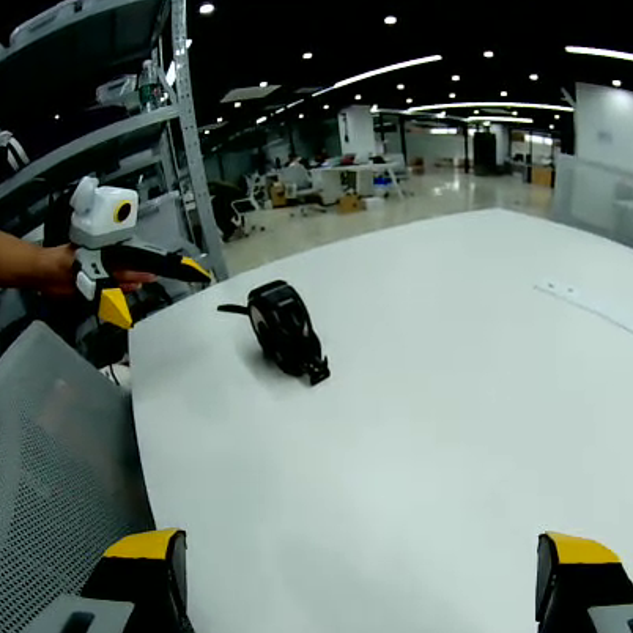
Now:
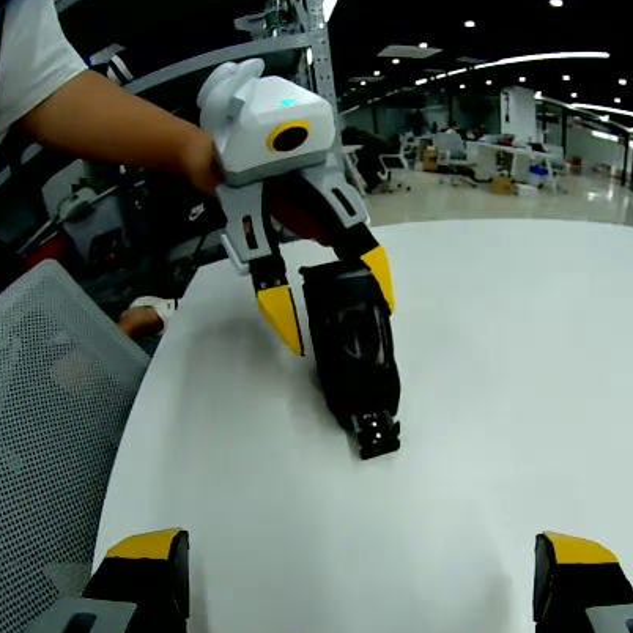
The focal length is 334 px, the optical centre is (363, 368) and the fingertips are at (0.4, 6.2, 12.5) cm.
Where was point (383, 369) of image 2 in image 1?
[308, 338]
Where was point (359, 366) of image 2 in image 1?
[292, 339]
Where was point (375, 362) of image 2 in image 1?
[303, 335]
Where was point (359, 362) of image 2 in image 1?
[291, 337]
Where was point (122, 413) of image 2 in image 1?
[121, 440]
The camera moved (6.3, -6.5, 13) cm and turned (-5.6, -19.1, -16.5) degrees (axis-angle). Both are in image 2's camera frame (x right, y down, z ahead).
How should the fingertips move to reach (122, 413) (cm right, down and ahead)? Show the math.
Match in image 1: (121, 440)
Lens distortion: large, but it mostly cancels out here
With the camera's turn undone = (121, 440) rotated by (5.6, 19.1, 16.5) degrees = (258, 353)
Shift in x = 258 - 122 = 136 px
Pixels from centre = 258 - 363 = -105 px
Depth = (focal length × move right - pixels from centre × move ahead) / shift = (334 × 6.3 - (-105) × 13) / 136 = (2104.2 - (-1365)) / 136 = 3469.2 / 136 = 25.5 cm
Right of the camera ≈ -22.9 cm
Down from the camera ≈ 4.2 cm
Offset = (right, down, depth) - fingertips = (-22.9, 4.2, 25.5) - (0.4, 6.2, 12.5) = (-23.3, -2.0, 13.0) cm
Would closing now pinch that exact spot? no
